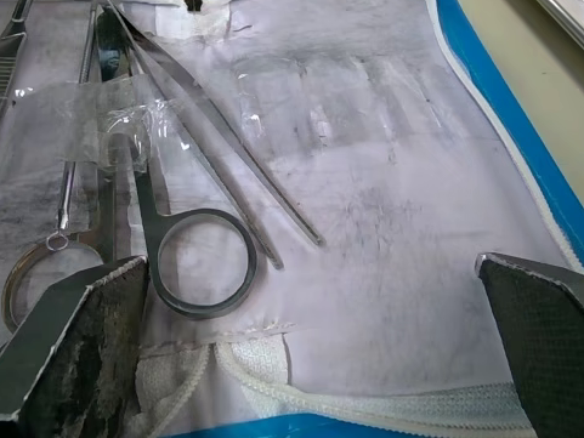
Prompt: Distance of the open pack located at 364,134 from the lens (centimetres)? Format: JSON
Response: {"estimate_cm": 11.4}

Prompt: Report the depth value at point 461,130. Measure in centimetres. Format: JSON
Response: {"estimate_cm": 11.4}

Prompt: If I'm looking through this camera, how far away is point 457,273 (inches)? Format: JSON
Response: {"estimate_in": 3.7}

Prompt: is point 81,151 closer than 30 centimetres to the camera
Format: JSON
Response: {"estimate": true}

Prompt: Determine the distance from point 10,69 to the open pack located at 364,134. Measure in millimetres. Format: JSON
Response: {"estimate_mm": 96}

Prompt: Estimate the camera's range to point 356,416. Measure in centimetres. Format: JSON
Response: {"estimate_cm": 7.8}

